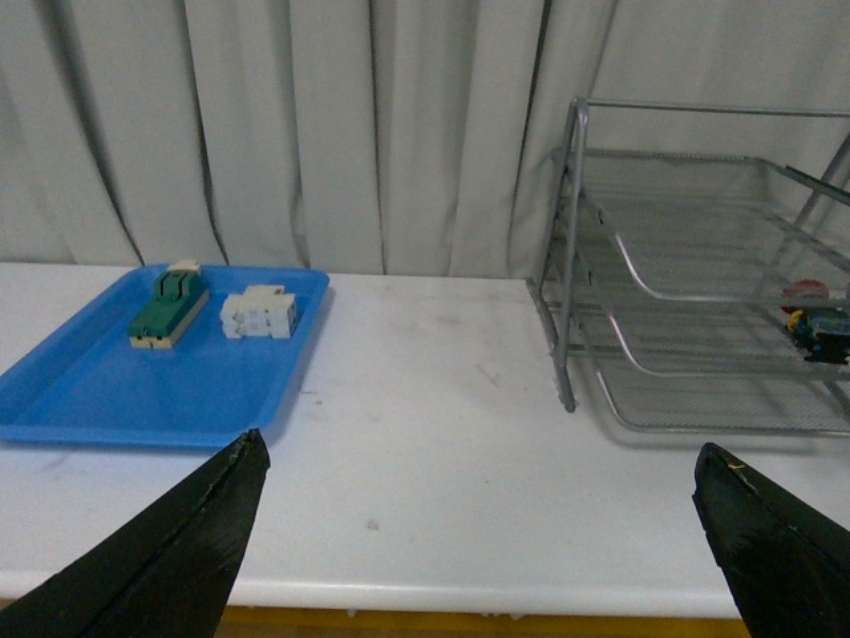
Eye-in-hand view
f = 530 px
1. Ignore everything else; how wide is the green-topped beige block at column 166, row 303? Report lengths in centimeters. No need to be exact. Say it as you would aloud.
six centimetres
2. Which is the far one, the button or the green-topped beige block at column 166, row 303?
the green-topped beige block
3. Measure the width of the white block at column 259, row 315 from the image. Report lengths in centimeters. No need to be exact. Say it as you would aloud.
eight centimetres
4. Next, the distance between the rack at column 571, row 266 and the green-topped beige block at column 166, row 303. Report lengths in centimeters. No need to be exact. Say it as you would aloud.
forty-six centimetres
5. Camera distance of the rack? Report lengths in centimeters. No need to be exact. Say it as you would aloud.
fifty-two centimetres
